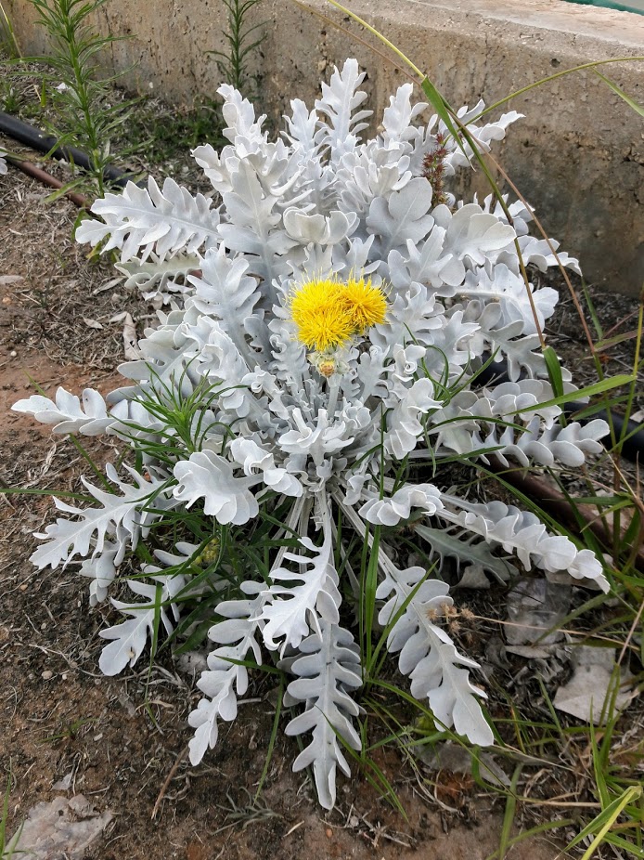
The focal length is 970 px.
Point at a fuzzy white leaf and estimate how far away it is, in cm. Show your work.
Position in the image: (325, 704)
Endpoints: (325, 808), (327, 622)
Span in the image = √((327 − 325)² + (808 − 622)²) = 186 px
Physical span ≈ 12.4 cm
Distance = focal length × physical span ÷ span in the image = 970 × 12.4 ÷ 186 = 64.7 cm
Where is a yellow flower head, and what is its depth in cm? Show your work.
Position in the image: (335, 311)
Endpoints: (293, 320), (385, 299)
Span in the image = √((385 − 293)² + (320 − 299)²) = 94 px
Physical span ≈ 6.2 cm
Distance = focal length × physical span ÷ span in the image = 970 × 6.2 ÷ 94 = 64.0 cm
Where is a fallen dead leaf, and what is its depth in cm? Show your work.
Position in the image: (591, 684)
Endpoints: (575, 716), (609, 648)
Span in the image = √((609 − 575)² + (716 − 648)²) = 76 px
Physical span ≈ 5.2 cm
Distance = focal length × physical span ÷ span in the image = 970 × 5.2 ÷ 76 = 66.4 cm
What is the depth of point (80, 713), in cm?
67.5
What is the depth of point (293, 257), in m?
0.730
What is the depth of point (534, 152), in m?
0.918
